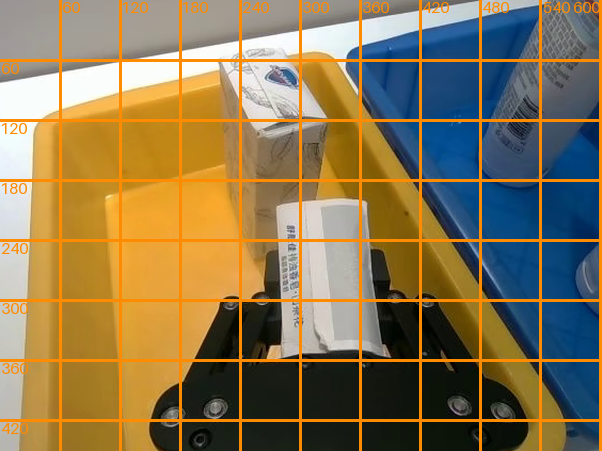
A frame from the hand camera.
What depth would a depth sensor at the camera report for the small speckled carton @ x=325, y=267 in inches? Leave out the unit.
6

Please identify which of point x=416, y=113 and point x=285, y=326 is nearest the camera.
point x=285, y=326

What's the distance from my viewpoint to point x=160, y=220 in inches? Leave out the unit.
11

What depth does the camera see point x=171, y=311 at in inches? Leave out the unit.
10

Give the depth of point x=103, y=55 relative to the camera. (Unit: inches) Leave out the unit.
14

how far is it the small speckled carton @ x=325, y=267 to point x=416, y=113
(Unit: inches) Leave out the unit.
8

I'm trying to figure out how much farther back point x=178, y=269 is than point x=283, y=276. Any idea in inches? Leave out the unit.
4

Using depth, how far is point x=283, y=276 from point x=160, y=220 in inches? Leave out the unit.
6

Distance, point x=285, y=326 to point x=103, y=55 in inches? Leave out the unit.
12

